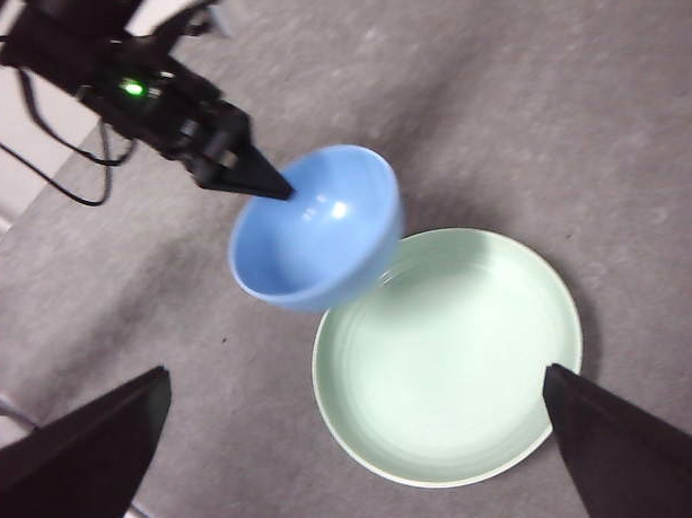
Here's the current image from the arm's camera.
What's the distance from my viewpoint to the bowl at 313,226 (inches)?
~16.7 inches.

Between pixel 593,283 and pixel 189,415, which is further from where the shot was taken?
Pixel 189,415.

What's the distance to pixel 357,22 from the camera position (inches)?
~26.5 inches.

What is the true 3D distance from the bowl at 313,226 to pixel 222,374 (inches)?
~6.3 inches.

